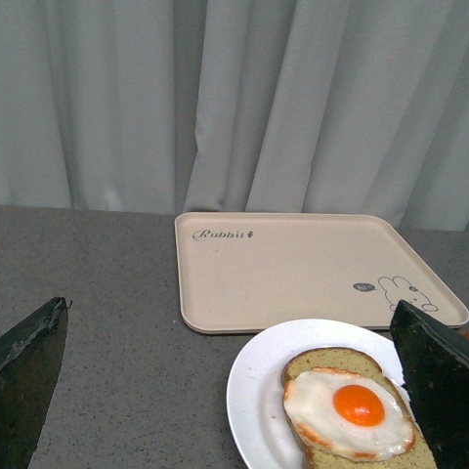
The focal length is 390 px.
| sideways and up-down TCP shift to the fried egg located at <341, 412> | right 11.9 centimeters; down 22.7 centimeters |
| gripper tip distance to the white plate located at <263, 437> | 29.0 centimeters |
| fingertip plane to the fried egg located at <341, 412> | 13.4 centimeters |
